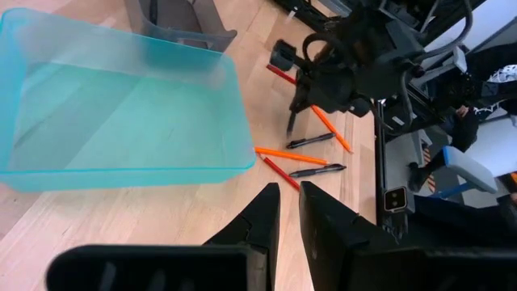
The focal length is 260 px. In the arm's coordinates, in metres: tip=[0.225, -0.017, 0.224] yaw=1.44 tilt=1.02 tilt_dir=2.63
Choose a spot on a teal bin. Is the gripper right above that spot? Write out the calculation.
Teal bin: at (121, 113)
Going straight down, the gripper lands at: (159, 267)
Error right in the image ≈ -0.085 m
Error up in the image ≈ 0.179 m
Image right, in the arm's axes = (cos(yaw), sin(yaw)) = (cos(1.44), sin(1.44)) = (0.130, 0.991)
Image up, in the arm's axes = (-sin(yaw), cos(yaw)) = (-0.991, 0.130)
Move = error right × image right + error up × image up = -0.085 × (0.130, 0.991) + 0.179 × (-0.991, 0.130) = (-0.188, -0.061) m
Target = tip + move = (0.225, -0.017) + (-0.188, -0.061) = (0.037, -0.078) m
Length of the move = √((-0.188)² + (-0.061)²) = 0.198 m
Lined up (within 0.02 m)? 0.198 ≥ 0.02, so no
